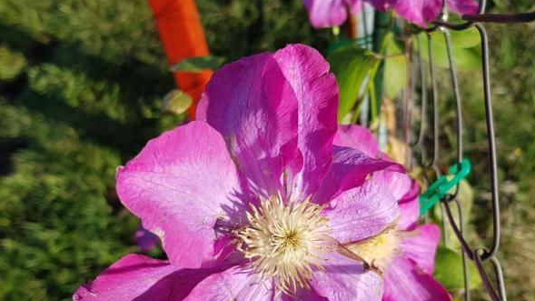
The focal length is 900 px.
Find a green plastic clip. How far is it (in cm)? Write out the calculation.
Location: (443, 185)
Endpoints: (419, 211), (469, 161)
Size in pixels = √((469 - 419)² + (211 - 161)²) = 71 px
Real size ≈ 3.0 cm
Depth = focal length · real size / size in pixels = 900 · 3.0 / 71 = 38.0 cm
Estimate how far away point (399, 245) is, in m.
0.366
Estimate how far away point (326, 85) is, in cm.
30.4
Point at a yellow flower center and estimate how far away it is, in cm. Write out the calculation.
Location: (285, 242)
Endpoints: (252, 205), (313, 272)
Size in pixels = √((313 - 252)² + (272 - 205)²) = 91 px
Real size ≈ 3.2 cm
Depth = focal length · real size / size in pixels = 900 · 3.2 / 91 = 31.6 cm
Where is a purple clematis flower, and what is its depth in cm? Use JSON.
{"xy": [255, 264], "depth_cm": 31.5}
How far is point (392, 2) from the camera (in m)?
0.371
